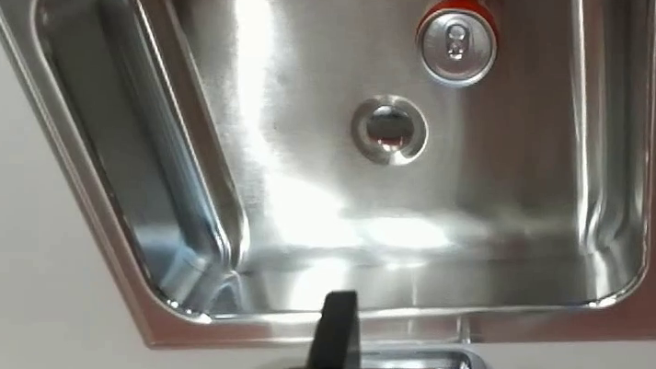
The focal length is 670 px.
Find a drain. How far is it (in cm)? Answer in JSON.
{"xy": [388, 126], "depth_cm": 58.6}
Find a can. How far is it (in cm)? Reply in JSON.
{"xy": [457, 43], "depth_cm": 44.3}
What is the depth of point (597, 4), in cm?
48.6
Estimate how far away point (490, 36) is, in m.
0.437
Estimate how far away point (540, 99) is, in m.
0.544
